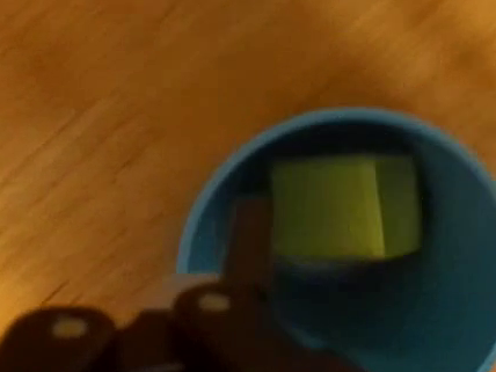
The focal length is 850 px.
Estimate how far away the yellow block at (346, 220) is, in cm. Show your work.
Real size ~ 2.9 cm
Opposite edges: (344, 154), (348, 264)
Size in pixels = sqrt((348 - 344)**2 + (264 - 154)**2) = 110 px
Distance from the camera = focal length * real size / size in pixels = 850 * 2.9 / 110 = 22.4 cm
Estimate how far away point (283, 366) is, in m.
0.098
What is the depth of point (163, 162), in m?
0.260
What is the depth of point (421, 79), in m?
0.258
